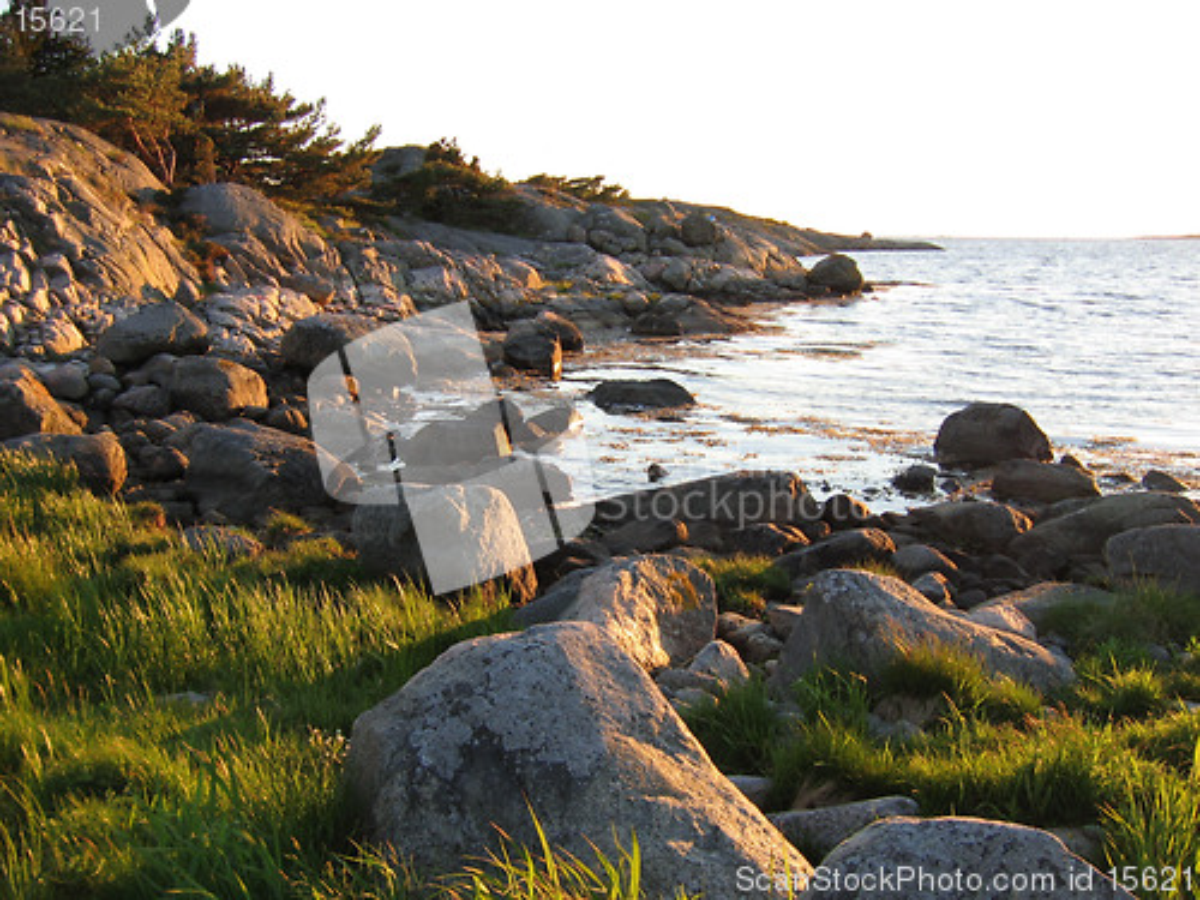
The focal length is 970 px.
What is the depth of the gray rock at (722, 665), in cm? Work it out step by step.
Edge pixels: (694, 655), (749, 676)
Physical size ~ 38.2 cm
Size in the image = sqrt((749 - 694)**2 + (676 - 655)**2) = 59 px
Depth = focal length * physical size / size in the image = 970 * 38.2 / 59 = 628.0 cm
